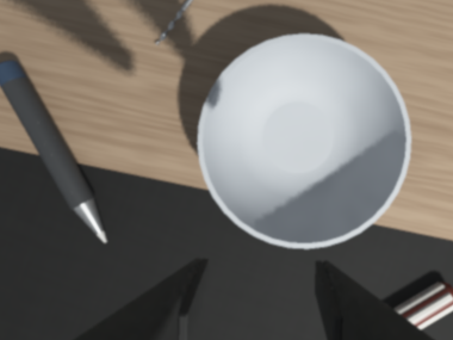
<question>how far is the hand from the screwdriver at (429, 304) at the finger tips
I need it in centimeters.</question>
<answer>18.9 cm</answer>
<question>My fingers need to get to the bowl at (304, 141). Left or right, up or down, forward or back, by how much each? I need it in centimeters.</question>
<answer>2.9 cm right, 3.3 cm up and 14.1 cm forward</answer>
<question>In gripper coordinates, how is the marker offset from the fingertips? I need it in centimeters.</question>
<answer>14.4 cm left, 3.3 cm up and 12.6 cm forward</answer>
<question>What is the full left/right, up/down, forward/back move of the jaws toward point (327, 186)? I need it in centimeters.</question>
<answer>4.4 cm right, 0.2 cm up and 13.5 cm forward</answer>
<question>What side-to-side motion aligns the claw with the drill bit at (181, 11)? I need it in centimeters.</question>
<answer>5.9 cm left</answer>
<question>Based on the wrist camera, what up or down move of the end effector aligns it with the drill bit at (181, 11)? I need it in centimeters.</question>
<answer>12.6 cm up</answer>
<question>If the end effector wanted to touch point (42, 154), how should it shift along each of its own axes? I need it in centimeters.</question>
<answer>14.8 cm left, 2.6 cm up and 12.6 cm forward</answer>
